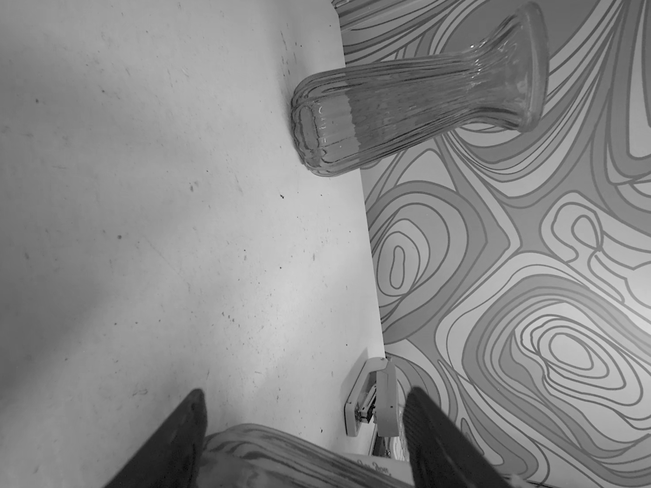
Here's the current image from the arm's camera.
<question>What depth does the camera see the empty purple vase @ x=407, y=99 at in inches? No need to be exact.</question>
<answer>11 in.</answer>
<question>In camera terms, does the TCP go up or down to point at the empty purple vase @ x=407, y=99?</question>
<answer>Up.</answer>
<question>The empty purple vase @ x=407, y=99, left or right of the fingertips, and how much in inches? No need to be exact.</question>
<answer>4 in to the right.</answer>
